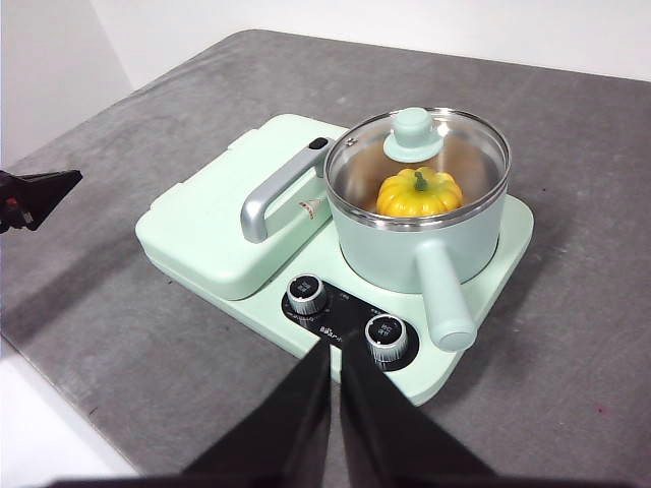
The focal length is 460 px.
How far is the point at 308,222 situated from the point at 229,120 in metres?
0.409

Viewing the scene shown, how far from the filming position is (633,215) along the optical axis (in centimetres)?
49.9

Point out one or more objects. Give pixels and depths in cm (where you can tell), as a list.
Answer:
- pumpkin [419, 194]: 41.7 cm
- steamer [407, 249]: 36.2 cm
- glass lid [463, 142]

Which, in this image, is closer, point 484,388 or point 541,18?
point 484,388

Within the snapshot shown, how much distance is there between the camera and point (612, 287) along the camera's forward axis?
44.1cm

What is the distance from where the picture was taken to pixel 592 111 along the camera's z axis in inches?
25.17

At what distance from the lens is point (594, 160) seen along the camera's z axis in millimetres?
570

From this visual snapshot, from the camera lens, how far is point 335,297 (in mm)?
414

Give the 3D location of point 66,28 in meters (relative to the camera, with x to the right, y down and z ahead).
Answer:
(-0.756, -0.606, 1.300)

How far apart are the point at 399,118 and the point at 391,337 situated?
0.566 ft

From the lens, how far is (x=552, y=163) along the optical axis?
0.578 m

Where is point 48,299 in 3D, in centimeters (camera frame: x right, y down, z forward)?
(-34.3, 6.8, 55.4)

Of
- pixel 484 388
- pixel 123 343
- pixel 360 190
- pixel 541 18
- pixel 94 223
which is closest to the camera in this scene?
pixel 484 388

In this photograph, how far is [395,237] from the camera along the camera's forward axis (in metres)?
0.358

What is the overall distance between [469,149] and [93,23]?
137.6cm

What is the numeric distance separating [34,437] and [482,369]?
16.45 inches

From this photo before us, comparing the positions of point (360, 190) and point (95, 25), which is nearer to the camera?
point (360, 190)

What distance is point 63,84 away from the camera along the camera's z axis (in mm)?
1341
